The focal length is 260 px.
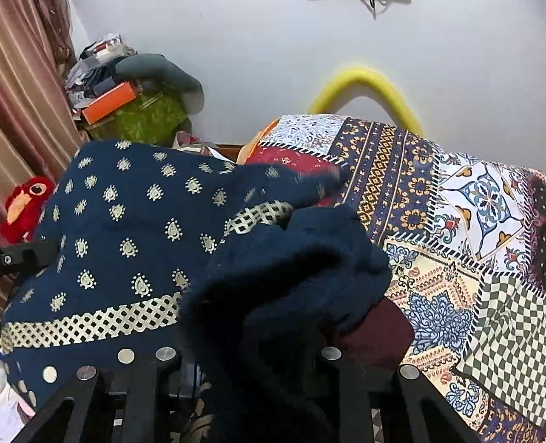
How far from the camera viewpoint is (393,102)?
94.8cm

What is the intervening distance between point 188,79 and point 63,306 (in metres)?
1.364

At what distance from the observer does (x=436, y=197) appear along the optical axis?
358 millimetres

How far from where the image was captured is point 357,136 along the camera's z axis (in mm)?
463

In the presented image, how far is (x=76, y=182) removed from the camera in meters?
0.137

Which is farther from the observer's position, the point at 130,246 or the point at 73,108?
the point at 73,108

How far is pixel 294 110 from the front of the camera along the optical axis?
3.926 ft

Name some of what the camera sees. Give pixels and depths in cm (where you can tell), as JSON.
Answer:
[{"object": "patchwork bedspread", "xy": [464, 231], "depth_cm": 31.8}, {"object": "orange box", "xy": [112, 102], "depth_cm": 97.4}, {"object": "red plush bird", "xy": [24, 208]}, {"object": "yellow curved tube", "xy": [371, 83], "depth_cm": 93.2}]

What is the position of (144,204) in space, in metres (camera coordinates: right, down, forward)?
(-0.069, -0.010, 0.130)

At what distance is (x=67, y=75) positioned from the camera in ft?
3.322

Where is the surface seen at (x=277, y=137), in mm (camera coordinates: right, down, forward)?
(10, -157, 476)

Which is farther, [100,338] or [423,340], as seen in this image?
[423,340]

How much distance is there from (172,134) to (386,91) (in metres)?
1.103

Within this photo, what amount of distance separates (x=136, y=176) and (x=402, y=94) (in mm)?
1110

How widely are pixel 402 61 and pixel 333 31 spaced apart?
299 millimetres

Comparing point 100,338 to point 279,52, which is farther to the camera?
point 279,52

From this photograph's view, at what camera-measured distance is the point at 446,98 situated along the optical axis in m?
0.810

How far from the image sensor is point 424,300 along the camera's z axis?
27.3 centimetres
